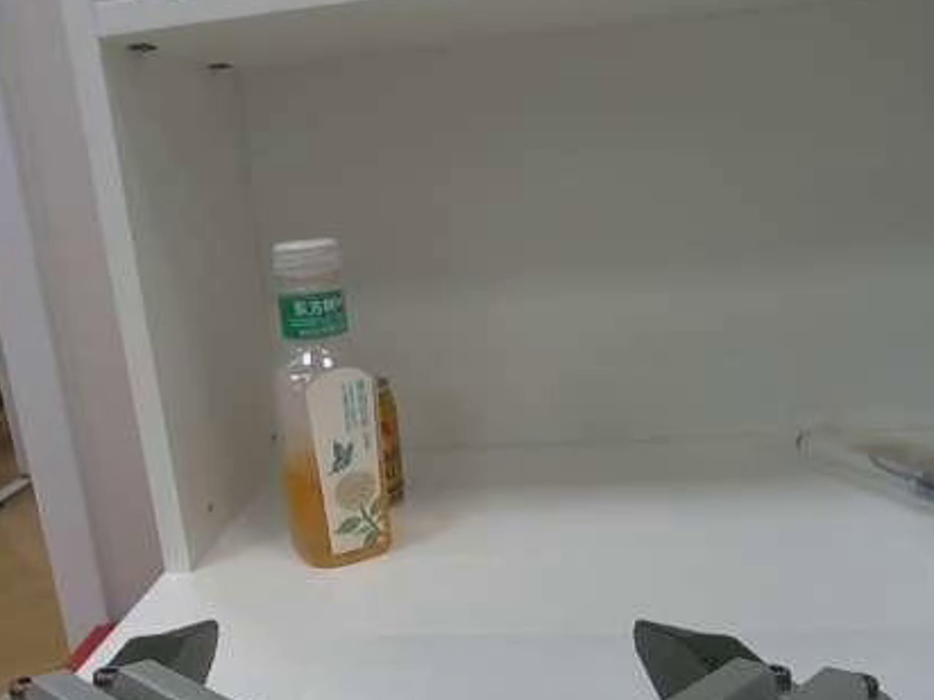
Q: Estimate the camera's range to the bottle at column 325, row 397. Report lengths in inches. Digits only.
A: 21.3
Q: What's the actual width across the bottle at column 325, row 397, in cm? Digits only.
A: 6.0
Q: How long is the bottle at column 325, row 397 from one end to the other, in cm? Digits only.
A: 20.4
